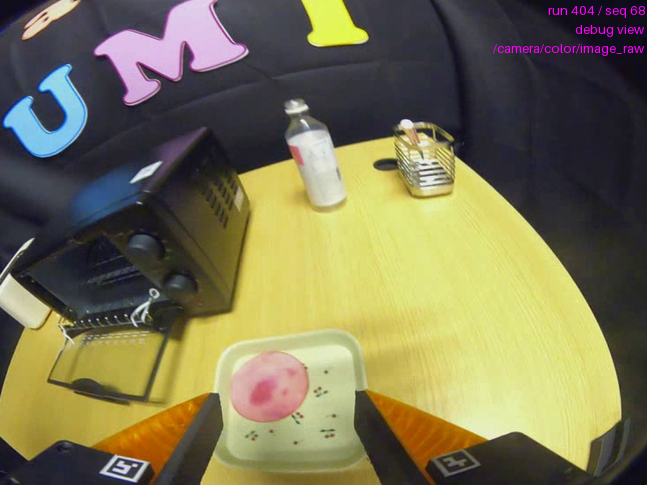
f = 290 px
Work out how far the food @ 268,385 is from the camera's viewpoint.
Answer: about 0.234 m
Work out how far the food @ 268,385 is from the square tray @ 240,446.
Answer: about 0.075 m
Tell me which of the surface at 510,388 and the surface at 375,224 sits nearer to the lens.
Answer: the surface at 510,388
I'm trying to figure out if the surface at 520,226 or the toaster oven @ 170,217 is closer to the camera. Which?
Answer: the toaster oven @ 170,217
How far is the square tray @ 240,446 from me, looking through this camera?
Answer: about 0.188 m
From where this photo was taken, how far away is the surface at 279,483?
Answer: about 0.154 m
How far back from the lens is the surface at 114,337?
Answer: about 0.332 m
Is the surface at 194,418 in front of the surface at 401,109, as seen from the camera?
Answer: yes
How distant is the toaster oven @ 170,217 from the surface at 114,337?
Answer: about 0.275 m
